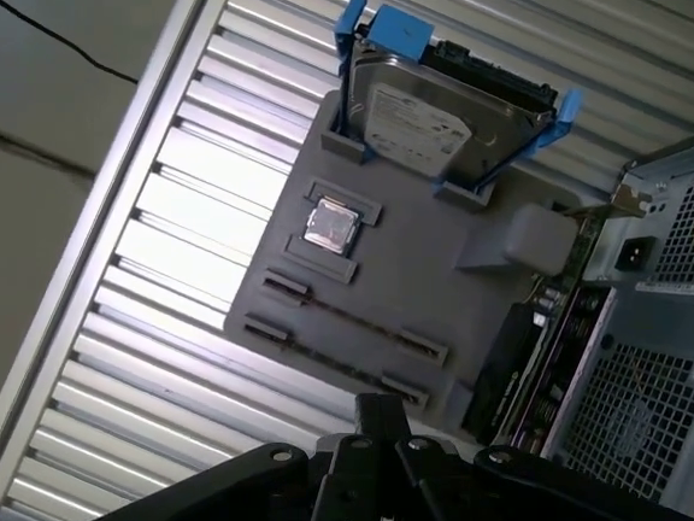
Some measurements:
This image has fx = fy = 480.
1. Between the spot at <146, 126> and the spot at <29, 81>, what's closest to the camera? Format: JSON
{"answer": "spot at <146, 126>"}
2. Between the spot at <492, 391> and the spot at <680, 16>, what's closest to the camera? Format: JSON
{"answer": "spot at <492, 391>"}
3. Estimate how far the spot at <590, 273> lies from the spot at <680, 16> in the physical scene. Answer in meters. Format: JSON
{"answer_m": 0.221}
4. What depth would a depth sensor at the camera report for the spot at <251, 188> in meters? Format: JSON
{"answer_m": 0.368}
